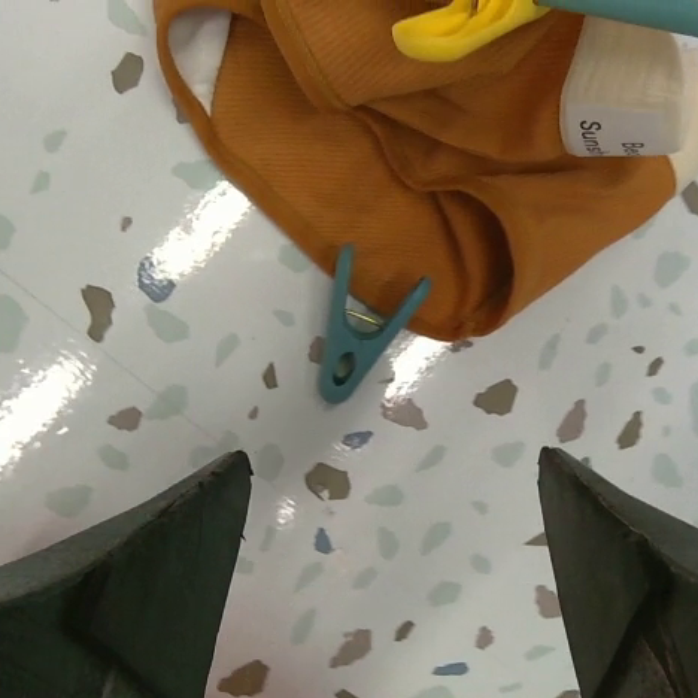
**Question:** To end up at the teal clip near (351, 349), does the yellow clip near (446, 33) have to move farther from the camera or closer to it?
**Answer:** Farther.

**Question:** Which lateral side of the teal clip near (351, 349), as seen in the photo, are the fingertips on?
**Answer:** Right.

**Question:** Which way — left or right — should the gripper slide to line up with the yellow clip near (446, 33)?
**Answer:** Right.

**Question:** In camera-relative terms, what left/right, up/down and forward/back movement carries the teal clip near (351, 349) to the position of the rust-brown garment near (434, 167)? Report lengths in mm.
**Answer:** Right 32 mm, up 66 mm, back 12 mm.

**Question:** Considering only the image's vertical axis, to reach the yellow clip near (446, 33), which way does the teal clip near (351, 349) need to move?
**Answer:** Up.

